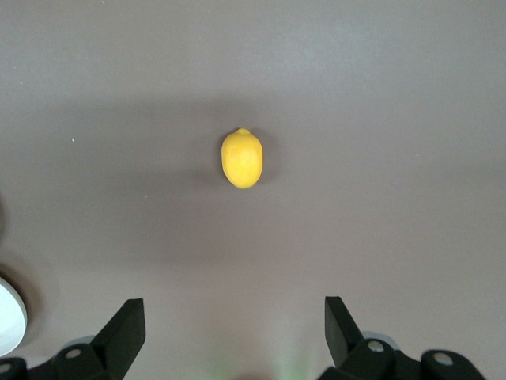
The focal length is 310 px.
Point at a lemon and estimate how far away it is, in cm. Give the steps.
Pixel: (241, 148)
Edges: (241, 128), (241, 188)
Apparent span = 188 - 128 = 60 px
Physical span ≈ 9.1 cm
Depth = focal length × physical span / apparent span = 310 × 9.1 / 60 = 47.0 cm
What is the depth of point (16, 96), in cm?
47.5
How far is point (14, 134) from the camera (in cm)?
49.6
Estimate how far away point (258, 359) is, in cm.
65.3
